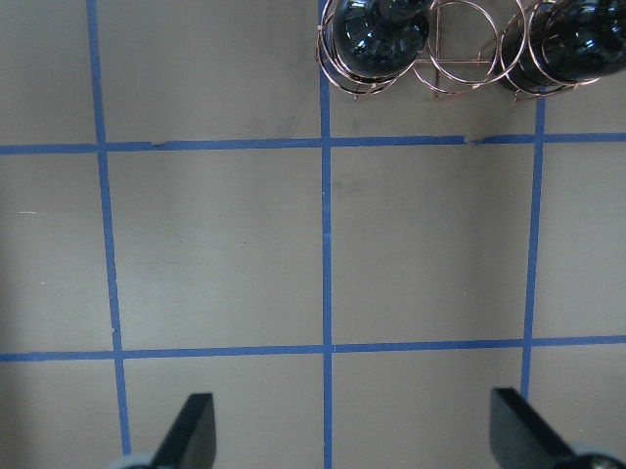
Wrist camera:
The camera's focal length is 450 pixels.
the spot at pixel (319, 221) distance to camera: 512mm
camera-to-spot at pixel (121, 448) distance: 550mm
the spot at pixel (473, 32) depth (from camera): 481mm
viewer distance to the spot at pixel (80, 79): 480mm
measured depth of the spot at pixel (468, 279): 527mm
